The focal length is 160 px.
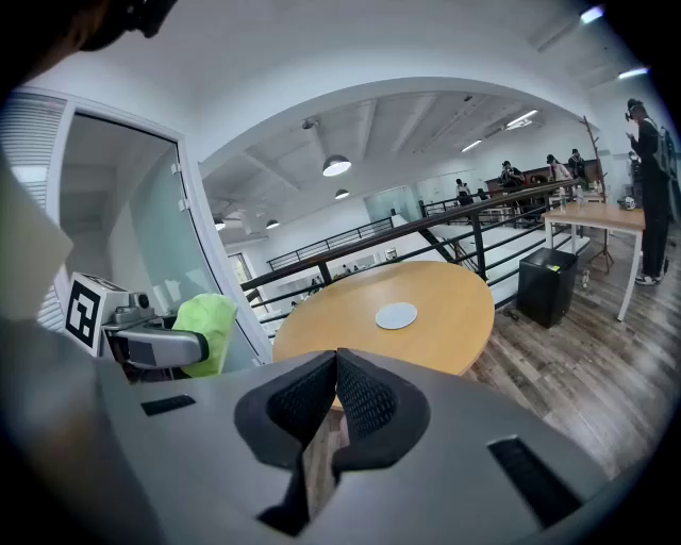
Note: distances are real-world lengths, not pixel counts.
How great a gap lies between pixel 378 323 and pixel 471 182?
8.907m

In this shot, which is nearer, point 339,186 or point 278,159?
point 278,159

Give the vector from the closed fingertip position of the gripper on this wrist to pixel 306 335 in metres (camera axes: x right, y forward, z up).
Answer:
(-0.136, 0.560, -0.241)

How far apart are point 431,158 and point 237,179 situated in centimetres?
755.7

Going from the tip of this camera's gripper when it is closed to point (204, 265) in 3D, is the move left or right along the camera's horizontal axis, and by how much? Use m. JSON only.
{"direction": "left", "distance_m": 1.015}

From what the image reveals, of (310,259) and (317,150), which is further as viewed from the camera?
(317,150)

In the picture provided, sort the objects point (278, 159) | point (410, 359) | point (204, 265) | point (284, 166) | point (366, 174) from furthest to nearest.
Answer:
1. point (366, 174)
2. point (284, 166)
3. point (278, 159)
4. point (204, 265)
5. point (410, 359)

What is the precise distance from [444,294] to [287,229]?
6.851 m

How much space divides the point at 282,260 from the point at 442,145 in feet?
28.167

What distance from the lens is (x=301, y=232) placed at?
6.685 metres

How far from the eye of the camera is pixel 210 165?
1129 millimetres

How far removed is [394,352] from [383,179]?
7.221 meters

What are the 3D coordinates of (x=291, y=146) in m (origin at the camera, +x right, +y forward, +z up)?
(-1.266, 3.501, 3.189)

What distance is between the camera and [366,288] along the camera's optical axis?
3.046 feet

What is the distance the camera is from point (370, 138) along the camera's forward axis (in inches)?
177.34

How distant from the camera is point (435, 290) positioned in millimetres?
640

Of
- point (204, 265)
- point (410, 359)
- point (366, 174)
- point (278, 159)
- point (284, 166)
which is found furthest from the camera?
point (366, 174)

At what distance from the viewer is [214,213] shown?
12.820ft

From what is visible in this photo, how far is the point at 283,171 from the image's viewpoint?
15.175 feet

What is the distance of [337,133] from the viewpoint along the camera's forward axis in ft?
12.423

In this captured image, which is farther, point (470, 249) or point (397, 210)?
point (397, 210)

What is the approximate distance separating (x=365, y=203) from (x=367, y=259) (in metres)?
2.425

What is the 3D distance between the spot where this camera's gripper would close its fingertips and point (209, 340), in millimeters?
110

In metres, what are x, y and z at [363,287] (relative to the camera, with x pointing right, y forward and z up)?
(0.144, 0.961, -0.117)

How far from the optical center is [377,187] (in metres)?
6.284

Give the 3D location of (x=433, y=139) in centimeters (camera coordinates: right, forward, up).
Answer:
(351.7, 454.6, 482.4)

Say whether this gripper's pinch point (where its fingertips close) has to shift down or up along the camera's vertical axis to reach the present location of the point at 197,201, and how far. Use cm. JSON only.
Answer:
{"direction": "up", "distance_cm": 58.2}
